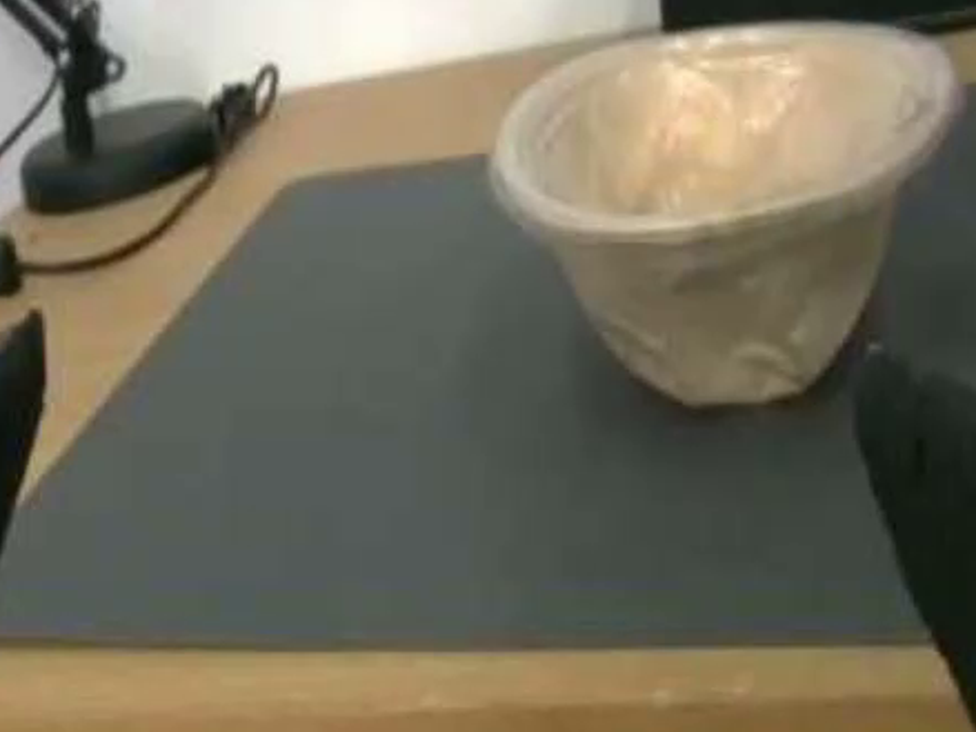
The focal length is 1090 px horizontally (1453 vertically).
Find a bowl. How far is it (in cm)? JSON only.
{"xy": [743, 254], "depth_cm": 29.9}
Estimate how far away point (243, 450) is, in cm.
42.0
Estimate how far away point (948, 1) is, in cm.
65.2
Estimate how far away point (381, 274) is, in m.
0.531
